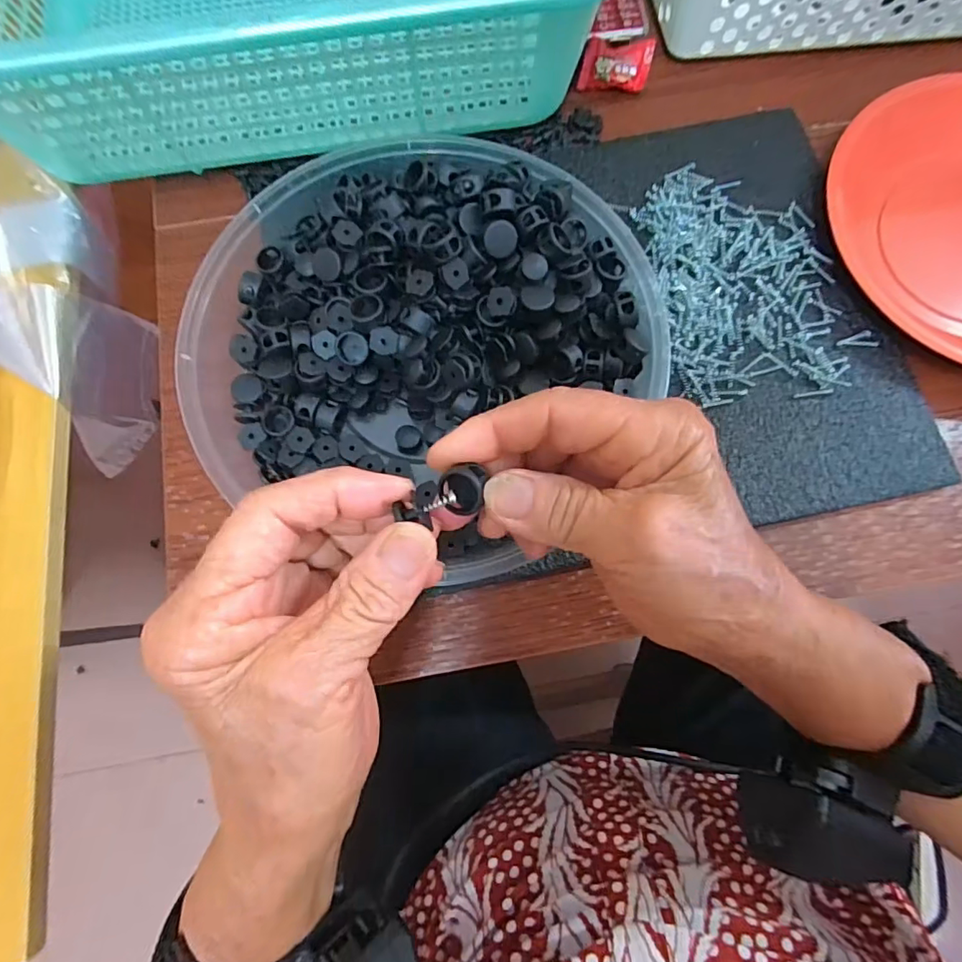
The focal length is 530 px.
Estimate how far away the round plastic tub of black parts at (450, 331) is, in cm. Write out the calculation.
Edges: (178, 321), (668, 318)
Physical size ~ 24.9 cm
Size in the image = sqrt((668 - 178)**2 + (321 - 318)**2) = 490 px
Depth = focal length * physical size / size in the image = 530 * 24.9 / 490 = 26.9 cm
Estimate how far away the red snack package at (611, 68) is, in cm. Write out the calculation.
Edges: (580, 65), (651, 65)
Physical size ~ 4.6 cm
Size in the image = 651 - 580 = 71 px
Depth = focal length * physical size / size in the image = 530 * 4.6 / 71 = 34.3 cm
